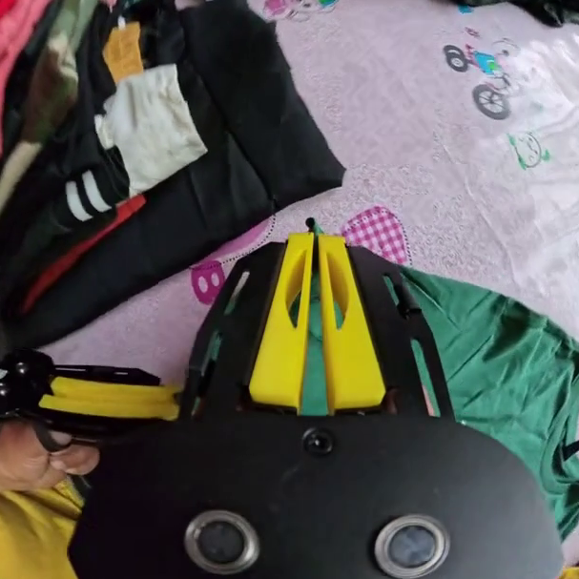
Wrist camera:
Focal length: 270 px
- how far away is the surface at (174, 131) from the camera in this shot
A rough figure will do.
- 21 centimeters.
- Tell me the distance between the surface at (203, 15) and the surface at (216, 196). A rough figure will do.
- 33 centimeters.
- What's the depth to the surface at (216, 196)? A rough figure will do.
- 27 centimeters.
- For this image, determine the depth of the surface at (520, 119). A rough figure will do.
- 24 centimeters.
- how far apart the surface at (515, 420) and the surface at (465, 281)
A rough figure will do.
- 18 centimeters.
- How far is the surface at (465, 281) from me, looking through this camera? A rough figure will do.
- 26 centimeters.
